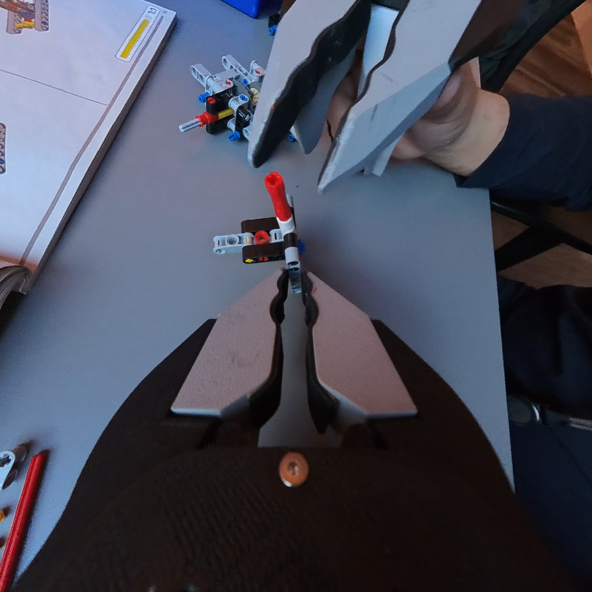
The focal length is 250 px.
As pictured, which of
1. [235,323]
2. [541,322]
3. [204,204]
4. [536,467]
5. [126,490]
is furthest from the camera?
[541,322]

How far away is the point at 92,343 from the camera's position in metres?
0.135

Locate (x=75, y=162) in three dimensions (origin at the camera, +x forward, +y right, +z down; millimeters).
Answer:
(157, -140, -85)

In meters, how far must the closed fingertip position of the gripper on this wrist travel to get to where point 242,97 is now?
0.145

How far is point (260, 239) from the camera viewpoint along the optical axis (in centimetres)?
14.0

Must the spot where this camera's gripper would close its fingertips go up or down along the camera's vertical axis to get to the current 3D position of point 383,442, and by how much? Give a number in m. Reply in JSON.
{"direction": "down", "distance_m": 0.050}

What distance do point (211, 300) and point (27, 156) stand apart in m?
0.140

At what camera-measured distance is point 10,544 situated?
0.103m

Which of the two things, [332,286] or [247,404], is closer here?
[247,404]

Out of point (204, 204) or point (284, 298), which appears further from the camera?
point (204, 204)

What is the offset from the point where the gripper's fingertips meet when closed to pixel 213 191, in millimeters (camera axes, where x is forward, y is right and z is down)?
(32, -61, -62)

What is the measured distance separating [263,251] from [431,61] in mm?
101

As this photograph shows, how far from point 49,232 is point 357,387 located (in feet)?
0.605

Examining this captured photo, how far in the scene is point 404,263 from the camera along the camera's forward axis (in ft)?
0.701

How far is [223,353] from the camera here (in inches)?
3.17

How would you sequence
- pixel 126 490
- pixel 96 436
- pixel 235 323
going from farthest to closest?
pixel 96 436 > pixel 235 323 > pixel 126 490

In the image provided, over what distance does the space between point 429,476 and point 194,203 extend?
191mm

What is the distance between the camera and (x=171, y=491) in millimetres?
47

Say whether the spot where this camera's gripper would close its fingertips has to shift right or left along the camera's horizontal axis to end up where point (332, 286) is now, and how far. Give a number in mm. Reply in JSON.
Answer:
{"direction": "right", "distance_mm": 28}

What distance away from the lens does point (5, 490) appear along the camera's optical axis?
110mm

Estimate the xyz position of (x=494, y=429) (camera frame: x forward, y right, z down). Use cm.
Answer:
(18.6, 14.9, 10.0)

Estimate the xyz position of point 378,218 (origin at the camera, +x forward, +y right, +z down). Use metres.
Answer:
(0.221, 0.073, -0.069)

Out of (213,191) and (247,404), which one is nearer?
(247,404)

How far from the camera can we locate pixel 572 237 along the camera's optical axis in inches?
13.69

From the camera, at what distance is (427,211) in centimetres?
24.2

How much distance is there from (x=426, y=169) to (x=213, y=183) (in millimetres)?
218

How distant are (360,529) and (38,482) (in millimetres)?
153
